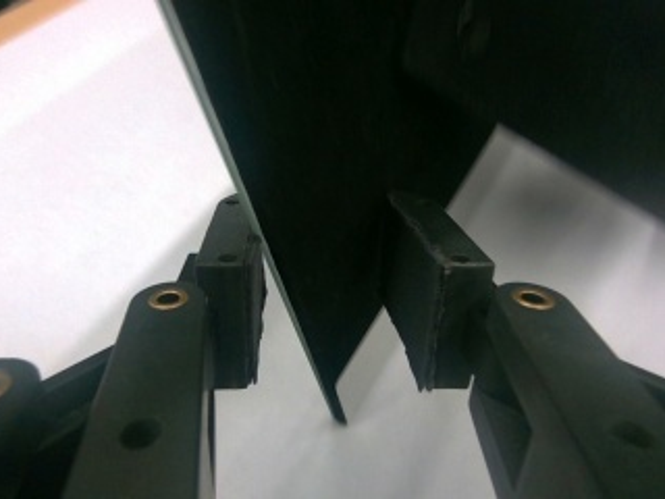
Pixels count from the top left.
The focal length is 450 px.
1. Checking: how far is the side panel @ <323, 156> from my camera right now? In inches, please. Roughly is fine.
It's about 3 in away.
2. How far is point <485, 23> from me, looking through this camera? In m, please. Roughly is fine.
Its depth is about 0.11 m.
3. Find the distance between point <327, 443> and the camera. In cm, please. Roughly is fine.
I'd say 13 cm.
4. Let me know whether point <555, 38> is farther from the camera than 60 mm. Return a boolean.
True
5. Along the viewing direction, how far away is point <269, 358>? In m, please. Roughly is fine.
It's about 0.15 m away.
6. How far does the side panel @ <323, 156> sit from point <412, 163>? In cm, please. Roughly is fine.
Estimated: 3 cm.
